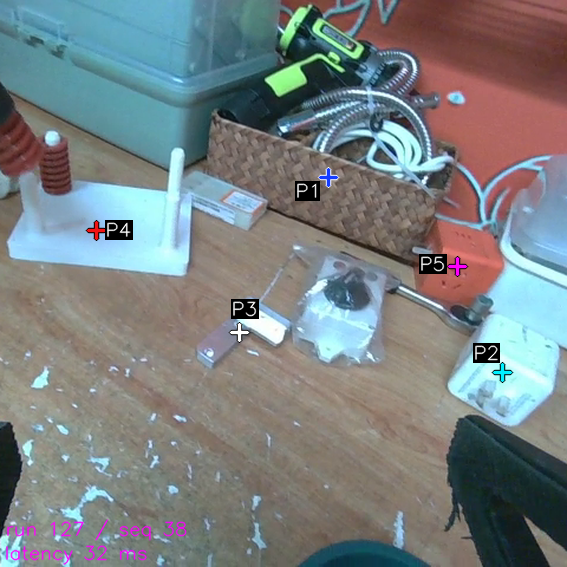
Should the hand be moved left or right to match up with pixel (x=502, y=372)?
right

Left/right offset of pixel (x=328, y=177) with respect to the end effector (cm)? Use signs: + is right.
9.5

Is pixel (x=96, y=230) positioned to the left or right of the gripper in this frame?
left

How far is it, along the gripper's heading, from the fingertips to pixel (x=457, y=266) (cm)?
32.5

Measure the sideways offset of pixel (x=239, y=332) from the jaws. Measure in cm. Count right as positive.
0.3

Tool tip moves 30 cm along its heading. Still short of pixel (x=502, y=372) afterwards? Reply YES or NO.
NO

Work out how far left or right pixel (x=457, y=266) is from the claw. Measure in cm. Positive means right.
21.0

